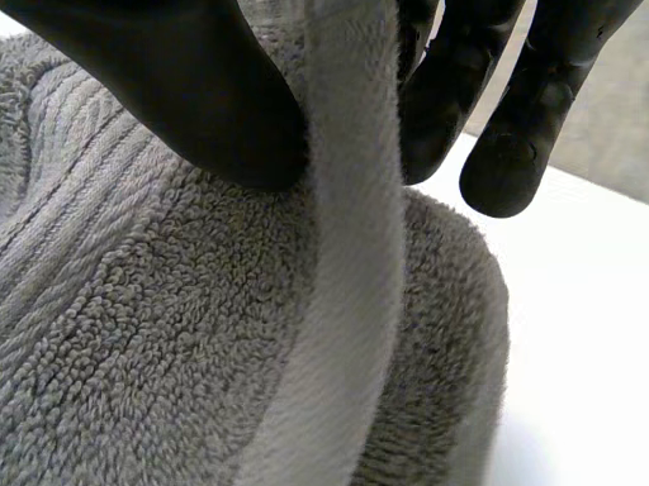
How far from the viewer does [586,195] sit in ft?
1.68

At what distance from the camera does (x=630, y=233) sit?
44.3 cm

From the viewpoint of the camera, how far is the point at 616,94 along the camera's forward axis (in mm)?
530

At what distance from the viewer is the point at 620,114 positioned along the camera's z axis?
0.53 metres

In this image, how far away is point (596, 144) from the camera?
55.8cm

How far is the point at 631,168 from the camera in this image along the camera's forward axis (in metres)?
0.54

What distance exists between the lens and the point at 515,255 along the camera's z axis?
37.9 centimetres

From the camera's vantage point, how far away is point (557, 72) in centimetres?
11.3
